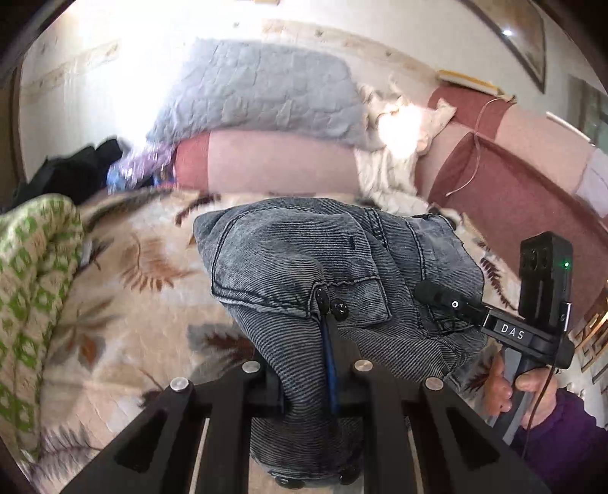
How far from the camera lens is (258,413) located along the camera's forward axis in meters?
0.066

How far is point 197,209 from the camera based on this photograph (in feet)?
1.635

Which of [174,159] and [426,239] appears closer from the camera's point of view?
[426,239]

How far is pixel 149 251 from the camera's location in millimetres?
368

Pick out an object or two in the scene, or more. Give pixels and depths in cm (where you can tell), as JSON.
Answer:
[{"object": "leaf-patterned blanket", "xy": [125, 266], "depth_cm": 32.6}, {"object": "pants", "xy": [304, 258]}]

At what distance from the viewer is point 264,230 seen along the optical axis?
133 millimetres

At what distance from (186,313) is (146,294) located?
8.1 centimetres

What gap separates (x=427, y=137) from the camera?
67.4 cm

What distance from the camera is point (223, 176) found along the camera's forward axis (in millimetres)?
540

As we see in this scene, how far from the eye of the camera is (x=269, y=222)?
0.459 ft

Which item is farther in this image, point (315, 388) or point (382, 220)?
point (382, 220)

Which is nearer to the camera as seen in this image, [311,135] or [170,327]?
[170,327]

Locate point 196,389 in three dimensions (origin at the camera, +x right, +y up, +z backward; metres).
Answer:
(-0.037, -0.044, -0.067)

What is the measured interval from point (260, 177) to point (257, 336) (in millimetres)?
542

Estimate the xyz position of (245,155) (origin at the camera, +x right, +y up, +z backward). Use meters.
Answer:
(-0.146, 0.270, -0.538)

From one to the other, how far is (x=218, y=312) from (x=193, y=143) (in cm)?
46.0

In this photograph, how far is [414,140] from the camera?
0.598m

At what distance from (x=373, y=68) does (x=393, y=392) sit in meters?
1.027
